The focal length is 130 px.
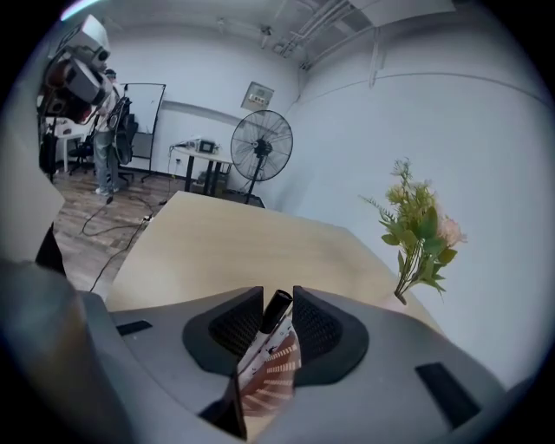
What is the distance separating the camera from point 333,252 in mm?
477

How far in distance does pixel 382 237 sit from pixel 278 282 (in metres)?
0.231

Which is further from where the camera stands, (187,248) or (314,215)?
(314,215)

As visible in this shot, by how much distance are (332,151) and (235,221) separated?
3.824 ft

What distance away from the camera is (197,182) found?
2066 millimetres

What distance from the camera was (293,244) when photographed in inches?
16.74

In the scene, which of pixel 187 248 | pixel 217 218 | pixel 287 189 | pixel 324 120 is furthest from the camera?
pixel 287 189

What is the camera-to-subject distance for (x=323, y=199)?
3.752 feet

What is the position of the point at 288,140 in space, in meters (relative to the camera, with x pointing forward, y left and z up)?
(1.226, -0.104, 0.830)

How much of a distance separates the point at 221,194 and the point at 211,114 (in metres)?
1.470

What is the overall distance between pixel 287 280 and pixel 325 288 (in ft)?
0.347

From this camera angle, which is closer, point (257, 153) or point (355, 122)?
point (355, 122)

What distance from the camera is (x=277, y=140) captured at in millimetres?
1241

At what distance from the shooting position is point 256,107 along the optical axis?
1.854m

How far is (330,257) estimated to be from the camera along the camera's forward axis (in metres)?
0.443

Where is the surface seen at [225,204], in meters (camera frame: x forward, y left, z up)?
(0.483, 0.205, 0.066)

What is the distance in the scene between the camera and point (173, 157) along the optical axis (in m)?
1.916
